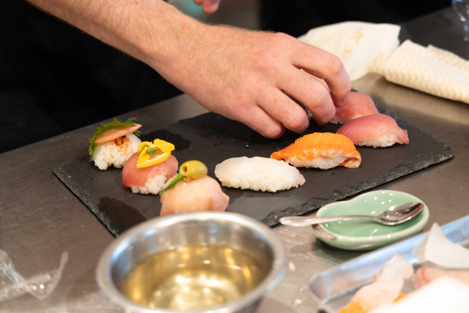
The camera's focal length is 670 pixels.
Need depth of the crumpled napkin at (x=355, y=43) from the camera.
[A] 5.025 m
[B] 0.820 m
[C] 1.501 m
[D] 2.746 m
[B]

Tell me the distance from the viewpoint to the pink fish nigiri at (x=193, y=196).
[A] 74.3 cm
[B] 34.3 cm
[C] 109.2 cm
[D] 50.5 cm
[D]

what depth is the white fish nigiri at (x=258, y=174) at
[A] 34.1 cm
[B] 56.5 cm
[B]

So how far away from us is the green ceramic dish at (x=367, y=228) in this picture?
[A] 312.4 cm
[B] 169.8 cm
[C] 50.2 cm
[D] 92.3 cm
[C]

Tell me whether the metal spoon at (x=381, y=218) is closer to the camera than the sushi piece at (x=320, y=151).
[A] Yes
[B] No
[A]

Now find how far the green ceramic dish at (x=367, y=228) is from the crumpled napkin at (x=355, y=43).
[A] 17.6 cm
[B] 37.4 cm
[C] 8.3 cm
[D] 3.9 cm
[B]

